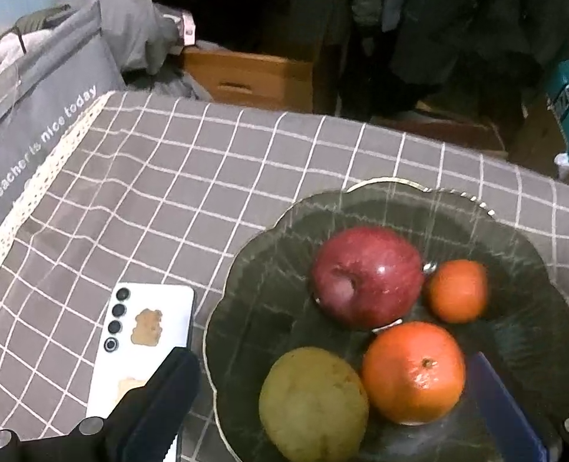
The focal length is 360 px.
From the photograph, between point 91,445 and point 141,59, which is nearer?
point 91,445

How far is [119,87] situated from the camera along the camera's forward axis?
432 millimetres

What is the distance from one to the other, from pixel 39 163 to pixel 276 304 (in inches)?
12.77

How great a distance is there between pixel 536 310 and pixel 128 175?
1.242 feet

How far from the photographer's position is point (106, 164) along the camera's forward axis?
347mm

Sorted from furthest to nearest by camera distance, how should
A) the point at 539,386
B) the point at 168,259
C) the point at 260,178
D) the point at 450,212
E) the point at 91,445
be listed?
the point at 260,178 → the point at 168,259 → the point at 450,212 → the point at 539,386 → the point at 91,445

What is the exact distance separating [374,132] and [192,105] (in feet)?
0.63

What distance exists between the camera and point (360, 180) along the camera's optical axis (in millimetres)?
310

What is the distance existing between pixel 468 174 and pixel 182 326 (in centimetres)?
27.7

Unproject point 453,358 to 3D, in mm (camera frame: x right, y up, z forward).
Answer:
(98, -75, 186)

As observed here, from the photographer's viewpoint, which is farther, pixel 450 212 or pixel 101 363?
pixel 450 212

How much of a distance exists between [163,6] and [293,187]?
706 millimetres

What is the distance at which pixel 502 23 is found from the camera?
433mm

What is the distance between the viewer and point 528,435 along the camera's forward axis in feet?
0.19

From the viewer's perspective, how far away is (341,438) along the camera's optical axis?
0.16 m

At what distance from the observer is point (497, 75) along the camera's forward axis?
508 millimetres

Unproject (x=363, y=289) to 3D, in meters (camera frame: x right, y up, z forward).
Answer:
(0.047, -0.035, 0.211)

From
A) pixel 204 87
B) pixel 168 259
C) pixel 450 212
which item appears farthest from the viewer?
pixel 204 87

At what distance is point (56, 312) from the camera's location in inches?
10.50

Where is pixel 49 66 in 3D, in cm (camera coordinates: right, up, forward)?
(-27.8, 19.1, 32.2)

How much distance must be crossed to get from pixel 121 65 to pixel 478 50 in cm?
63.6

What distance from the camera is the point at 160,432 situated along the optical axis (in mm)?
78

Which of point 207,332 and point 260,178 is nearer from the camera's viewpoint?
point 207,332
